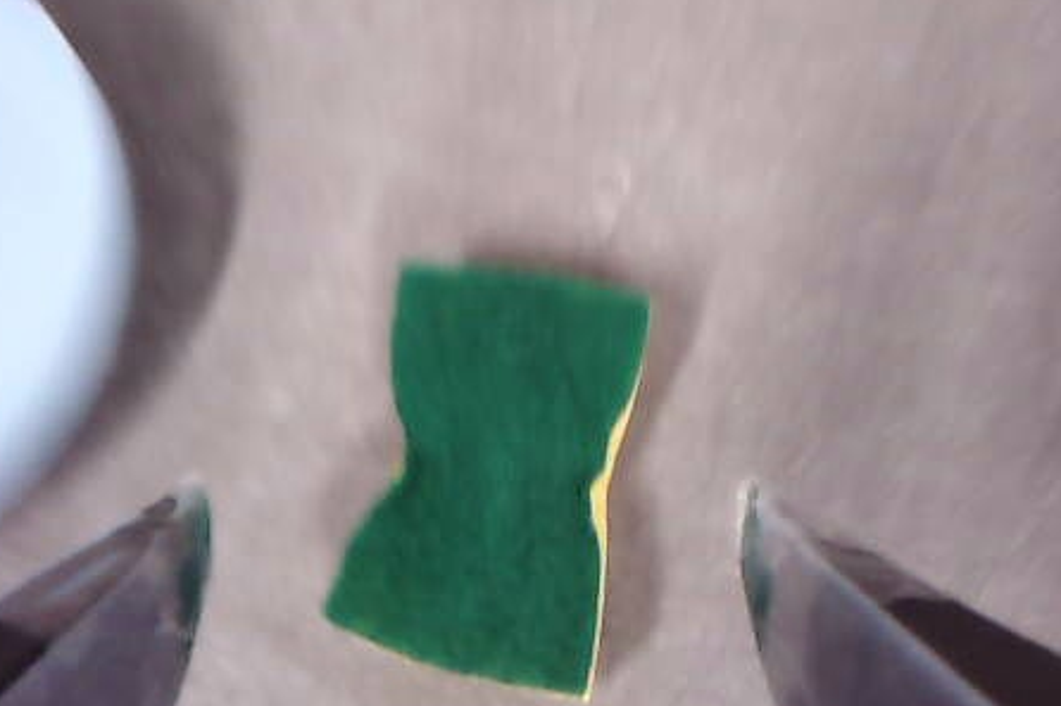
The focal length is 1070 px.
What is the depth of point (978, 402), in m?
0.271
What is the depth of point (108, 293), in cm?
32.7
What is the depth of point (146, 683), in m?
0.087
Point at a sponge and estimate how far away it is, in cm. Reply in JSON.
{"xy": [476, 564], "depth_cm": 25.4}
